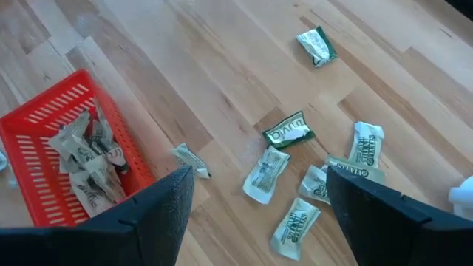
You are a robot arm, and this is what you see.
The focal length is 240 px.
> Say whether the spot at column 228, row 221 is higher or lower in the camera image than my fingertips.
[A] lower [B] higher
A
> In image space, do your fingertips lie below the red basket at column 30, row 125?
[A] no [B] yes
B
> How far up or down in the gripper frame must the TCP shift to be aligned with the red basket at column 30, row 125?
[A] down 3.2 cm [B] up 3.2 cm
A
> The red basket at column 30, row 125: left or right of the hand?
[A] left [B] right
A
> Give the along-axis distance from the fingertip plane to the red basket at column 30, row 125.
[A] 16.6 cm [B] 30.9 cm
A
